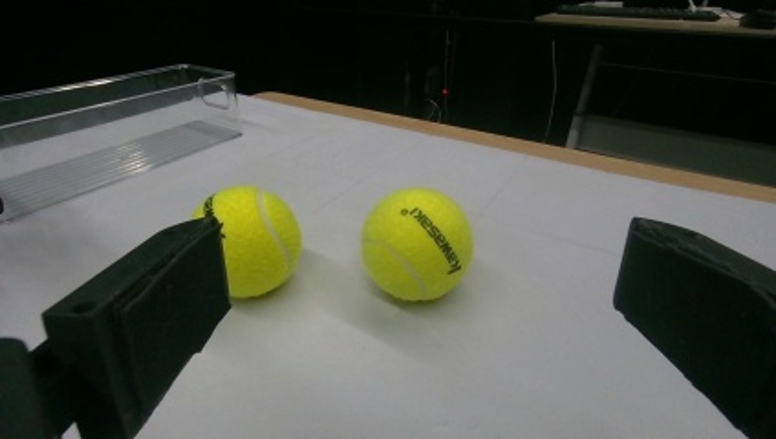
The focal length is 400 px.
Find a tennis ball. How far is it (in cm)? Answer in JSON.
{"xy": [416, 233], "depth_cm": 20.7}
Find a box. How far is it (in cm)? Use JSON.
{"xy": [92, 132], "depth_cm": 34.6}
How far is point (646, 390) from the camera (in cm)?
19.0
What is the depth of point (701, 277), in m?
0.070
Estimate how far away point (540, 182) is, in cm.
38.0
